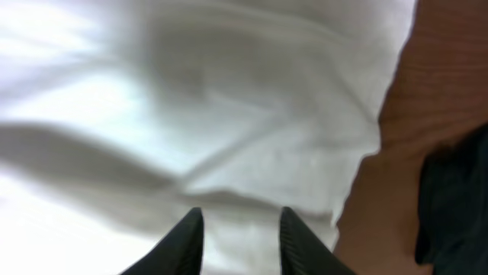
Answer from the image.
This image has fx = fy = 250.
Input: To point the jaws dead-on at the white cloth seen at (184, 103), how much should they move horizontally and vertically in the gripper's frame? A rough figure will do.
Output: Left: 3 cm; up: 3 cm.
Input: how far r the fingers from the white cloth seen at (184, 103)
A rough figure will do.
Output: About 8 cm.
